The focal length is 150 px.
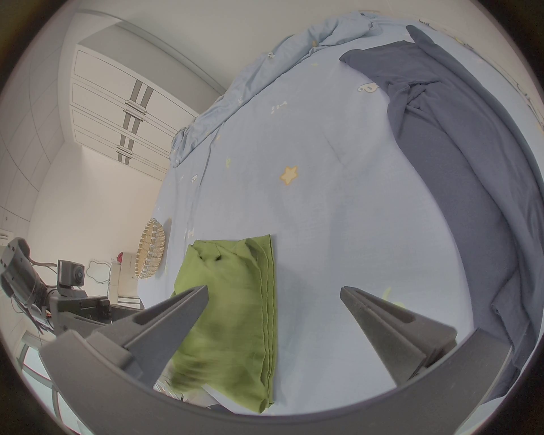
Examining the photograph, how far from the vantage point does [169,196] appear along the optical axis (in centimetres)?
71.8

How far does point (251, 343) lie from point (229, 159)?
41.4cm

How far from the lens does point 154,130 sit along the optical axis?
111.4cm

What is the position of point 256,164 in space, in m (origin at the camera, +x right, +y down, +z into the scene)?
(-0.031, -0.114, 0.299)

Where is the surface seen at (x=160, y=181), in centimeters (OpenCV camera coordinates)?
(-184.1, -60.5, 204.4)

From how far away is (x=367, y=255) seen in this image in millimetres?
132

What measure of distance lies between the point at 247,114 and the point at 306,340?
592 millimetres

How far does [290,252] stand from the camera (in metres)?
0.188

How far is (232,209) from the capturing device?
0.973 feet

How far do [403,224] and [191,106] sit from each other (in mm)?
1517

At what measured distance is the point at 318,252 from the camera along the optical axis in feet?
0.544

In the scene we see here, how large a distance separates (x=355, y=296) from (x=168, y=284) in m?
0.551

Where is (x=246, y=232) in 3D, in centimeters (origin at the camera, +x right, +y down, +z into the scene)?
(-4.3, 2.5, 25.2)

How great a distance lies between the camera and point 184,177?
64.7 centimetres

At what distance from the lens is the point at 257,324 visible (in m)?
0.172

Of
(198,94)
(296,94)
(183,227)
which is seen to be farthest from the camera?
(198,94)

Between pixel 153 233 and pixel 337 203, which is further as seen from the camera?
pixel 153 233

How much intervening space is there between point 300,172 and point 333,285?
16.6 cm

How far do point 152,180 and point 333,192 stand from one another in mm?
2833

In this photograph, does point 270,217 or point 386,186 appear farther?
point 270,217

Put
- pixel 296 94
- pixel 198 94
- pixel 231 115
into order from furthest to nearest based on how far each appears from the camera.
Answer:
pixel 198 94 → pixel 231 115 → pixel 296 94

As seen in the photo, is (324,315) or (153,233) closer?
(324,315)

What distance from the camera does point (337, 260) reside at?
15.0cm
